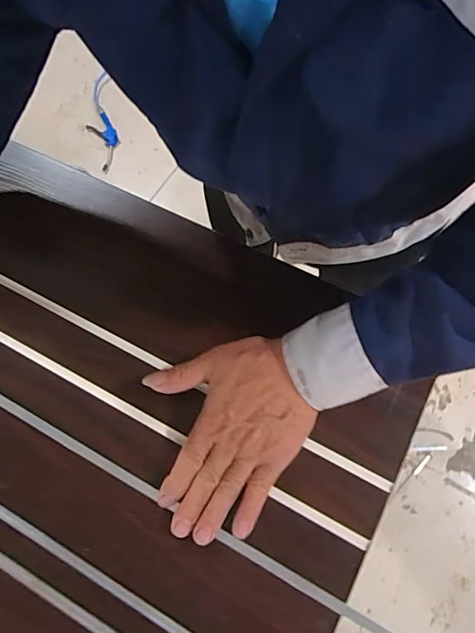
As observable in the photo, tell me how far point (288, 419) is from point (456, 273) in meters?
0.16

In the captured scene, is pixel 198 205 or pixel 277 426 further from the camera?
pixel 198 205

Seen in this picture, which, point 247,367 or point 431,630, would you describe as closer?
point 247,367

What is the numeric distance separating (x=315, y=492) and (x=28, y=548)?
0.25m

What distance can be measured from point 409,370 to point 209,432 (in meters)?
0.16

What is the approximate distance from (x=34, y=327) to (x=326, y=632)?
0.37 metres

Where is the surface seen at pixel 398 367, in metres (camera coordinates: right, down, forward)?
(0.116, 0.037, 0.321)

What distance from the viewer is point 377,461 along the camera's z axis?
383mm

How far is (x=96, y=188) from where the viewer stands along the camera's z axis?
49.4cm

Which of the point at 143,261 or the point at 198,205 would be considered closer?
the point at 143,261

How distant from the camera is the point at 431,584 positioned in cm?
107.0

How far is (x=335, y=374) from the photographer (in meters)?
0.33

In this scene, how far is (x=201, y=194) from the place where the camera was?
1.47m

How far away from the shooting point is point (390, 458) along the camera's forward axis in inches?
15.02

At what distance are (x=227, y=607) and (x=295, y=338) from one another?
218 millimetres

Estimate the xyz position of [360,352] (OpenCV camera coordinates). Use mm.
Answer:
(89, 26, 323)

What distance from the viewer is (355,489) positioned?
37.6 cm

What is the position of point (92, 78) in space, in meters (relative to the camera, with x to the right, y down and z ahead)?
(-0.543, -0.893, 1.666)

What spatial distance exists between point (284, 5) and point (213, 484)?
326 millimetres

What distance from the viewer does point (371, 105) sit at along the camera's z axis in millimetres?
214

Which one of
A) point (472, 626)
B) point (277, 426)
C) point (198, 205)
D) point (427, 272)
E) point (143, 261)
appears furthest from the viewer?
point (198, 205)

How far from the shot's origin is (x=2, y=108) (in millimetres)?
416

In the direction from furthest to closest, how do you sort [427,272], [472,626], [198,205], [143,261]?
[198,205] → [472,626] → [143,261] → [427,272]
